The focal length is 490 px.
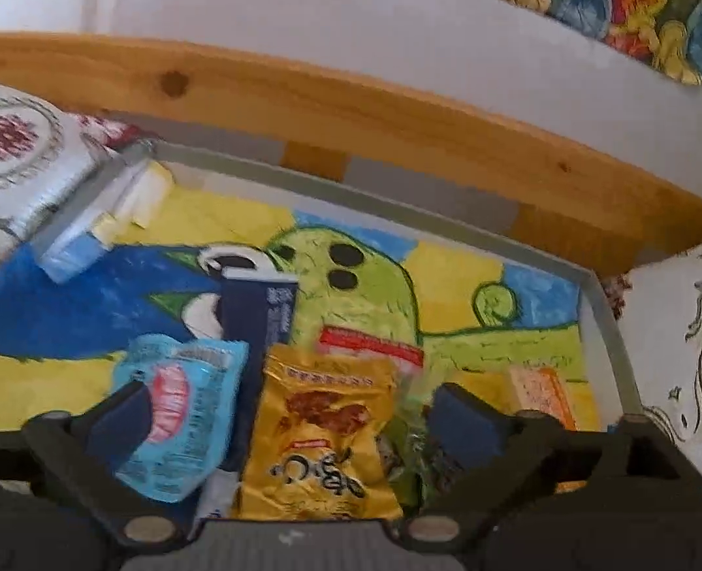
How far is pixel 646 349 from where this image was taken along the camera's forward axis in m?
0.28

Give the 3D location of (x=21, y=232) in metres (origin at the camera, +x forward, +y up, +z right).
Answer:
(0.217, 0.028, -0.177)

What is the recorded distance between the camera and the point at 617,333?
0.29 m

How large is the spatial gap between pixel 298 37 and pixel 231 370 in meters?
0.27

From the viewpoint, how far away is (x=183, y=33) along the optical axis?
0.34m

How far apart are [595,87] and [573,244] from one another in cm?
14.2

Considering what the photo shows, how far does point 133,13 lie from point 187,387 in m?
0.31

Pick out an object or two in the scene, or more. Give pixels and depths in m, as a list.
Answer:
- grey tray (609, 334): 0.298 m
- wooden rail (289, 105): 0.310 m

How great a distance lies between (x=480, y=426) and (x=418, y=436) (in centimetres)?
9.6

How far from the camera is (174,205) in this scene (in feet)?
1.04

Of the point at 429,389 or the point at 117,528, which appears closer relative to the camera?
the point at 117,528

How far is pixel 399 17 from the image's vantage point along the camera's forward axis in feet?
1.10

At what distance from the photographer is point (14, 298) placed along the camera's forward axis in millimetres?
202

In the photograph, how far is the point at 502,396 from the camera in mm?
253

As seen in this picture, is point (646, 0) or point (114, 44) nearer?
point (114, 44)

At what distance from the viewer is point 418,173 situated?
0.34m

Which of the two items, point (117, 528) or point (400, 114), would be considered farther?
point (400, 114)

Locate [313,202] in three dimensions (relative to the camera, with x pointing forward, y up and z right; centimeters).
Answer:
(33.9, 5.9, -2.6)
